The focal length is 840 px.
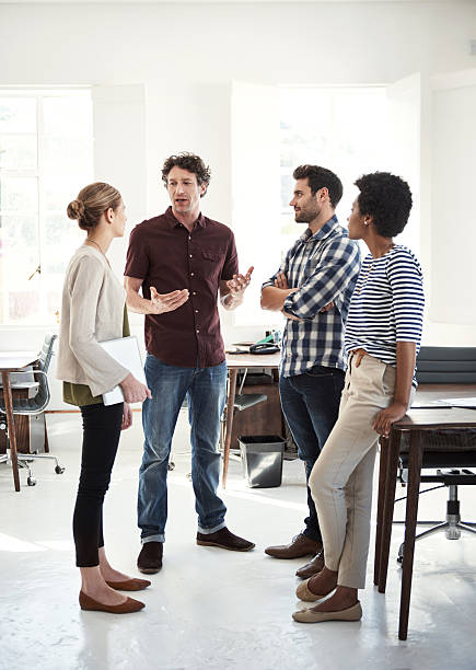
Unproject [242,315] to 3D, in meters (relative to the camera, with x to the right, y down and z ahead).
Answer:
(0.04, -0.18, 7.73)

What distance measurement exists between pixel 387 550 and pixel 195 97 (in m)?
5.27

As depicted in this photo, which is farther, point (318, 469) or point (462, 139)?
point (462, 139)

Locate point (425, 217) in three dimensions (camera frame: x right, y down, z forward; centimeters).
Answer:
(170, -107, 759)

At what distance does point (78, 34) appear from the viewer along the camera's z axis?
25.3 ft

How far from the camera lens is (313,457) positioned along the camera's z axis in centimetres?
407

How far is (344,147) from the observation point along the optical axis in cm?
833

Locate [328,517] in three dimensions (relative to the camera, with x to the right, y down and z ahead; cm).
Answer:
(37, 73, 337)

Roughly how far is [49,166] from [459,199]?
3837 millimetres

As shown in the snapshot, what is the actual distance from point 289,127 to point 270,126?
652 mm

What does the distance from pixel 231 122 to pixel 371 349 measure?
191 inches

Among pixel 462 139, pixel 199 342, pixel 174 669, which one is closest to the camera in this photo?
pixel 174 669

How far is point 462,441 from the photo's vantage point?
368cm

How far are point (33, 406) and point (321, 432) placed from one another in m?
3.31

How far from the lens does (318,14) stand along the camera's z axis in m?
7.82

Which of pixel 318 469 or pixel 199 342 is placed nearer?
pixel 318 469

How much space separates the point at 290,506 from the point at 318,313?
1927mm

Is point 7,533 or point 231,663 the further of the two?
point 7,533

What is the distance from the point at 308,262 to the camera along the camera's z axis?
3920 mm

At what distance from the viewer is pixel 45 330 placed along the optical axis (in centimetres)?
779

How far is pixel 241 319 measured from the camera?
25.4 ft

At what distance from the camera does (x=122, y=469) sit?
6.63 m

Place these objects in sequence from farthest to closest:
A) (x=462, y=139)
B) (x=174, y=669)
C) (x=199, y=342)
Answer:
(x=462, y=139) → (x=199, y=342) → (x=174, y=669)
